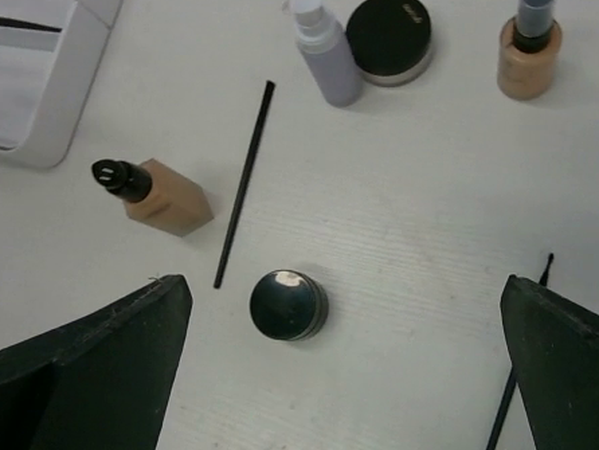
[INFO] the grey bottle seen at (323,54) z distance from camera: 325 mm.
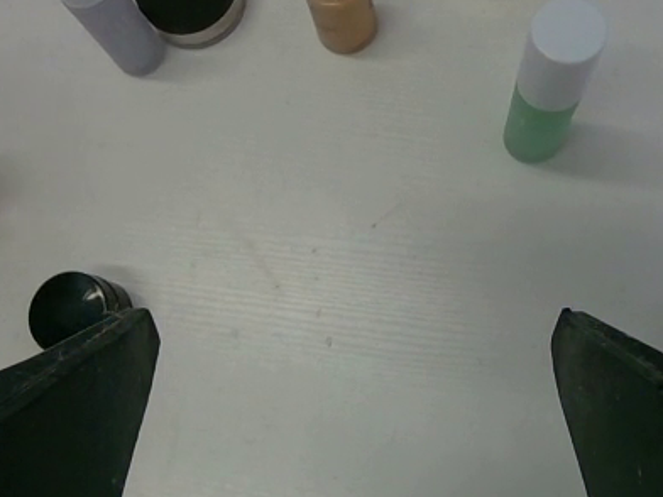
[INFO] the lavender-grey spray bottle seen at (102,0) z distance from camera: 341 mm.
